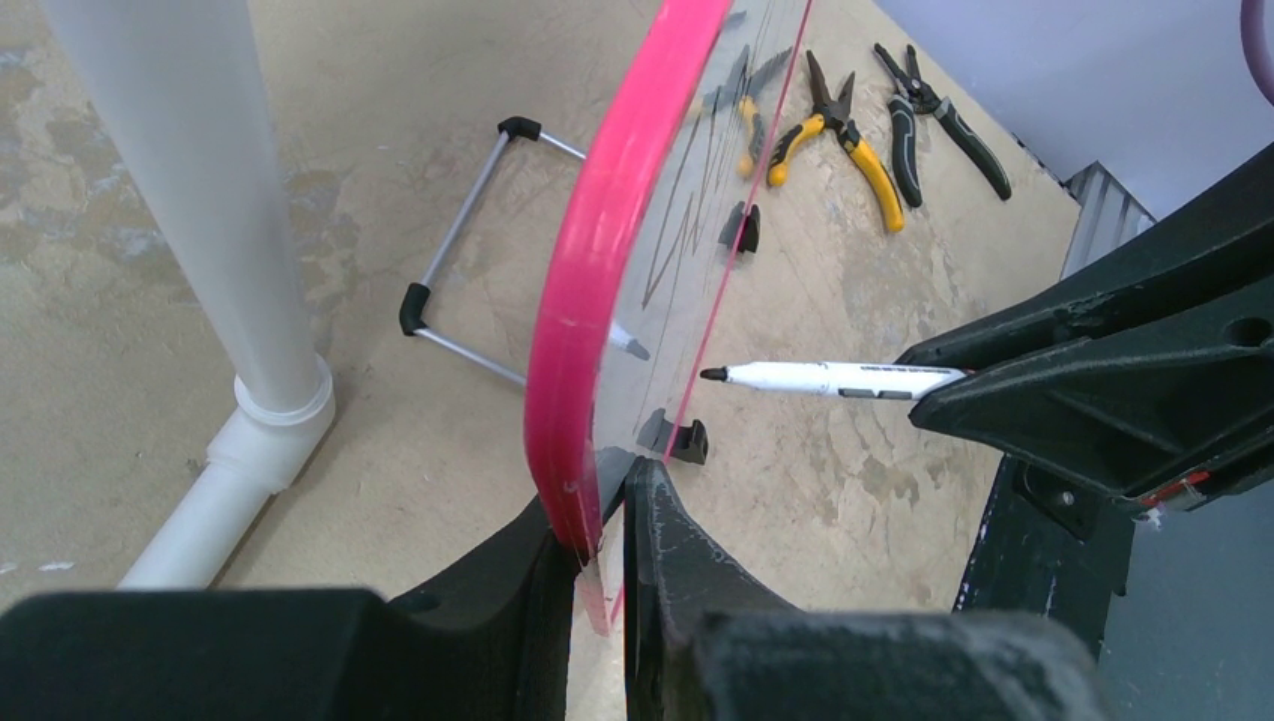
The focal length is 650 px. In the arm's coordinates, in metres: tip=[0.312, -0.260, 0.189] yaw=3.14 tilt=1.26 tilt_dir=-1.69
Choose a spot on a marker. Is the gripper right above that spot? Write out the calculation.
Marker: pixel (887, 382)
Going straight down, the gripper lands at: (494, 553)
Error right in the image ≈ 0.079 m
Error up in the image ≈ 0.031 m
Image right, in the arm's axes = (cos(yaw), sin(yaw)) = (cos(3.14), sin(3.14)) = (-1.000, 0.002)
Image up, in the arm's axes = (-sin(yaw), cos(yaw)) = (-0.002, -1.000)
Move = error right · image right + error up · image up = 0.079 · (-1.000, 0.002) + 0.031 · (-0.002, -1.000) = (-0.079, -0.031) m
New position = tip + move = (0.312, -0.260) + (-0.079, -0.031) = (0.233, -0.291) m
Length of the move = √((-0.079)² + (-0.031)²) = 0.085 m
Lined up (within 0.02 m)? 0.085 ≥ 0.02, so no
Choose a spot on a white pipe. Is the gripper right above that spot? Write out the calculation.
White pipe: pixel (161, 53)
Going straight down, the gripper lands at: (494, 553)
Error right in the image ≈ -0.087 m
Error up in the image ≈ 0.045 m
Image right, in the arm's axes = (cos(yaw), sin(yaw)) = (cos(3.14), sin(3.14)) = (-1.000, 0.002)
Image up, in the arm's axes = (-sin(yaw), cos(yaw)) = (-0.002, -1.000)
Move = error right · image right + error up · image up = -0.087 · (-1.000, 0.002) + 0.045 · (-0.002, -1.000) = (0.087, -0.045) m
New position = tip + move = (0.312, -0.260) + (0.087, -0.045) = (0.399, -0.305) m
Length of the move = √(0.087² + (-0.045)²) = 0.098 m
Lined up (within 0.02 m)? 0.098 ≥ 0.02, so no
